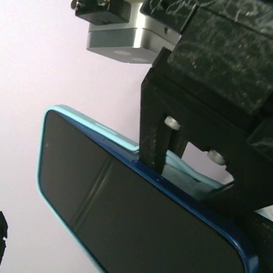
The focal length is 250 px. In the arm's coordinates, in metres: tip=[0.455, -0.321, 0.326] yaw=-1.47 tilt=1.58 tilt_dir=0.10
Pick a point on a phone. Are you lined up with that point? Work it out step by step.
Phone: pixel (126, 210)
Where the gripper would land if it went straight down: (163, 263)
Offset right in the image ~ -0.004 m
Offset up in the image ~ 0.021 m
Image right, in the arm's axes = (cos(yaw), sin(yaw)) = (cos(-1.47), sin(-1.47)) = (0.101, -0.995)
Image up, in the arm's axes = (-sin(yaw), cos(yaw)) = (0.995, 0.101)
Move = offset right * image right + offset up * image up = -0.004 * (0.101, -0.995) + 0.021 * (0.995, 0.101) = (0.020, 0.006) m
New position = tip + move = (0.455, -0.321) + (0.020, 0.006) = (0.475, -0.315) m
Distance to move = sqrt(0.020**2 + 0.006**2) = 0.021 m
Lined up (within 0.02 m)? 0.021 >= 0.02, so no
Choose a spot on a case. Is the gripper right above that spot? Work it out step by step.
Case: pixel (188, 173)
Where the gripper would land if it went straight down: (163, 263)
Offset right in the image ~ 0.029 m
Offset up in the image ~ 0.025 m
Image right, in the arm's axes = (cos(yaw), sin(yaw)) = (cos(-1.47), sin(-1.47)) = (0.101, -0.995)
Image up, in the arm's axes = (-sin(yaw), cos(yaw)) = (0.995, 0.101)
Move = offset right * image right + offset up * image up = 0.029 * (0.101, -0.995) + 0.025 * (0.995, 0.101) = (0.028, -0.026) m
New position = tip + move = (0.455, -0.321) + (0.028, -0.026) = (0.483, -0.347) m
Distance to move = sqrt(0.028**2 + (-0.026)**2) = 0.038 m
Lined up (within 0.02 m)? 0.038 >= 0.02, so no
